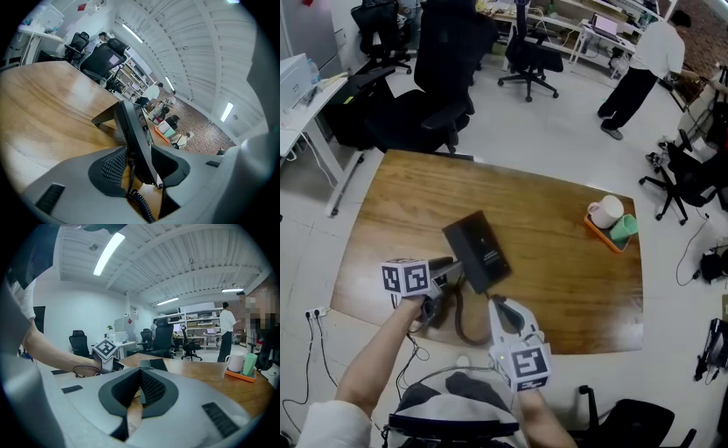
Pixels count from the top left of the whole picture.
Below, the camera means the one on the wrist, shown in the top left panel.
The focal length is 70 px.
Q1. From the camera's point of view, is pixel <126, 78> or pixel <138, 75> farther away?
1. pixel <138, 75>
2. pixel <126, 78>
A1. 2

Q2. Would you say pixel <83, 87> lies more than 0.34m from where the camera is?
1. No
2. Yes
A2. 1

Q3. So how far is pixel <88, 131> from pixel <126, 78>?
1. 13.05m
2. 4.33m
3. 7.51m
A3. 2

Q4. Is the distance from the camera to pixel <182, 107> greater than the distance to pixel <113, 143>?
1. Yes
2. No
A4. 1

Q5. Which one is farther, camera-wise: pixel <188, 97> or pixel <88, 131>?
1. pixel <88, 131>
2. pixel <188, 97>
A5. 2

